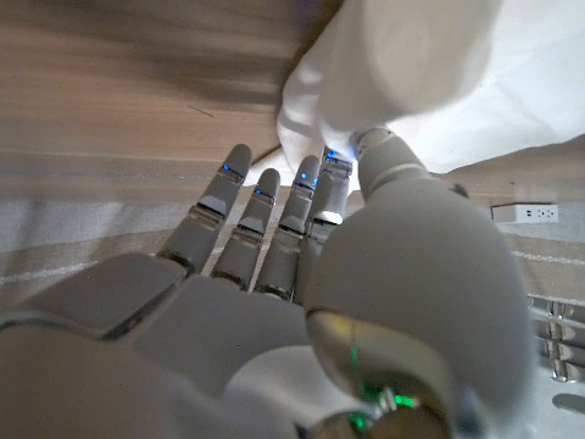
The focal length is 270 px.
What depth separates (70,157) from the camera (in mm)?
302

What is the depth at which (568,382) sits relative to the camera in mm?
255

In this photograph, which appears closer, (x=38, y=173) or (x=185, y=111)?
(x=185, y=111)

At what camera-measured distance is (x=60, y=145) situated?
0.269 m

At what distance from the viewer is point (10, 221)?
60.5 centimetres

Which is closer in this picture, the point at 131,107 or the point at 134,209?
the point at 131,107

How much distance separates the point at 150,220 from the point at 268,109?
54.5cm

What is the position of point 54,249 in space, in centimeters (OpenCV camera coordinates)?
(-51.4, 6.1, 60.8)

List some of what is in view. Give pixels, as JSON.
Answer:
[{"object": "cheesecloth", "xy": [458, 61]}]

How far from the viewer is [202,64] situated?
0.142m

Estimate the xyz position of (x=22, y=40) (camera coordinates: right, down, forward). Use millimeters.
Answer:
(-124, -76, 133)

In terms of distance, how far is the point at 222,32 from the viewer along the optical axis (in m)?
0.121

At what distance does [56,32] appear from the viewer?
12.7 centimetres

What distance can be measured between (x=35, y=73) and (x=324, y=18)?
0.160 meters

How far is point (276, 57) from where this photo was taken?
0.135 meters

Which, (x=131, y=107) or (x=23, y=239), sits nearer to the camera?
(x=131, y=107)

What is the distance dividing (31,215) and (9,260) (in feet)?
0.318

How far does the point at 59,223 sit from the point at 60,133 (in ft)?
1.615
